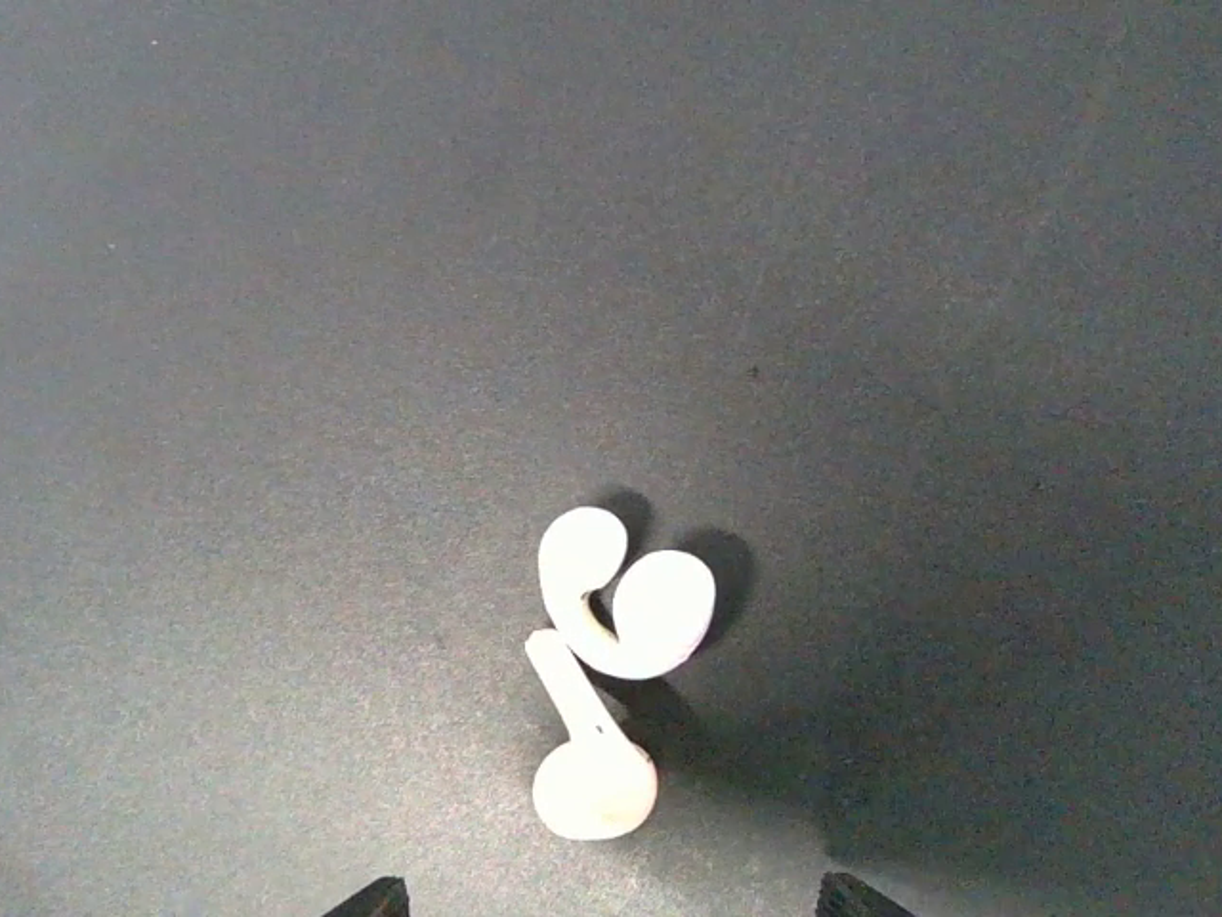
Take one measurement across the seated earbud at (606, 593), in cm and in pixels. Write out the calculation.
Physical span ≈ 2.7 cm
Edges: (538, 558), (699, 642)
Span in pixels = √((699 - 538)² + (642 - 558)²) = 182 px
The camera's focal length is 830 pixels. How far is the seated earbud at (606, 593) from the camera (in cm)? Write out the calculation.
Distance from the camera = focal length × physical span / span in pixels = 830 × 2.7 / 182 = 12.3 cm
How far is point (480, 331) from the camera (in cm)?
14.2
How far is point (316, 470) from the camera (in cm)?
15.1
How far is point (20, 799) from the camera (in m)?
0.169
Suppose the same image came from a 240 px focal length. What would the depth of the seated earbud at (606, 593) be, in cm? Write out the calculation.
Distance from the camera = focal length × physical span / span in pixels = 240 × 2.7 / 182 = 3.6 cm
